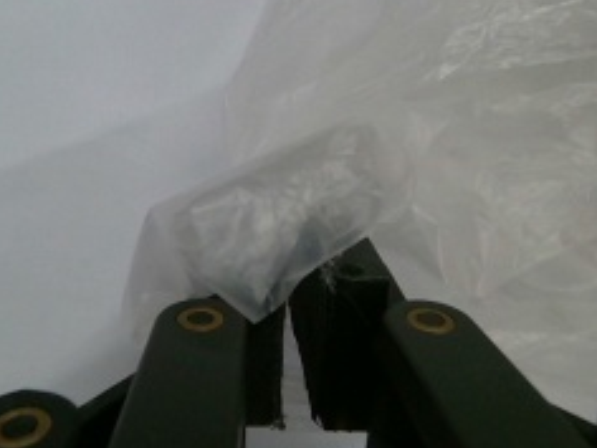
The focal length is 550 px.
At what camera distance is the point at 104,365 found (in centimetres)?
9.5

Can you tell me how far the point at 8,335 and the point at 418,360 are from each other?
0.07m

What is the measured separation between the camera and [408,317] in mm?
74

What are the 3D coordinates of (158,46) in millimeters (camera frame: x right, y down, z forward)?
(-33, -41, 125)

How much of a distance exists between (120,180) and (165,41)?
0.127 feet

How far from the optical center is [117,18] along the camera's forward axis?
4.87 inches

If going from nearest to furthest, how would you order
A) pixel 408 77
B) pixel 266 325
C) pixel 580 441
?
pixel 580 441 → pixel 266 325 → pixel 408 77

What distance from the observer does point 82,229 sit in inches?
4.03

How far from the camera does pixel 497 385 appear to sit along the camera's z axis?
6.2 cm

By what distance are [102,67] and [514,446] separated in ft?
0.35

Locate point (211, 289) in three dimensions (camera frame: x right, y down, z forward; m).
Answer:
(-0.013, 0.010, 0.080)

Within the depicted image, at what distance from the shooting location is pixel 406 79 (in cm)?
12.6

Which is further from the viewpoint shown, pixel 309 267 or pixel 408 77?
pixel 408 77

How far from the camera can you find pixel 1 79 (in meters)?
0.11

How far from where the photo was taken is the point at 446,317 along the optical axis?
74 millimetres

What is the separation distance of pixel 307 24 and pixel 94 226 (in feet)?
0.22

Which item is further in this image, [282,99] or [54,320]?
[282,99]

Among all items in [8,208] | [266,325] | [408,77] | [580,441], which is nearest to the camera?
[580,441]

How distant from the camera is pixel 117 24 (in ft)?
0.40

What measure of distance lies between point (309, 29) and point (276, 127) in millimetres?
30

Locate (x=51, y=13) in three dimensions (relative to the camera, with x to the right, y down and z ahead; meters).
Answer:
(-0.056, -0.048, 0.118)
